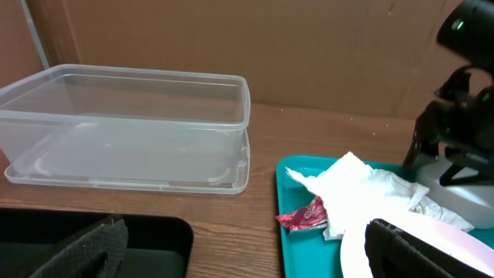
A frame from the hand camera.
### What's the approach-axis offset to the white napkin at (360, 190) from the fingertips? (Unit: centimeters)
20.3 centimeters or so.

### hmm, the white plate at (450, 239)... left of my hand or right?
Hmm, right.

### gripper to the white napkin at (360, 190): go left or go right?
I'd say right.

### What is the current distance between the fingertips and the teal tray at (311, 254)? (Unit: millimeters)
Estimated at 207 millimeters.

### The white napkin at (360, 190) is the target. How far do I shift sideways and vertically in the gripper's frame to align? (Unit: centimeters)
It's 15.2 centimeters right and 13.7 centimeters down.

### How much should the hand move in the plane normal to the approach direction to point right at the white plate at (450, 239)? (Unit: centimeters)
Move the gripper 22.6 centimeters right and 15.0 centimeters down.

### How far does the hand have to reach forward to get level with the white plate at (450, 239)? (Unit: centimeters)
Something like 12.9 centimeters.

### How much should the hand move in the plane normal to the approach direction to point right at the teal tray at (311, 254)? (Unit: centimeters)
To line the gripper up with the teal tray at (311, 254) in its own frame, it should move 6.8 centimeters right and 15.7 centimeters down.

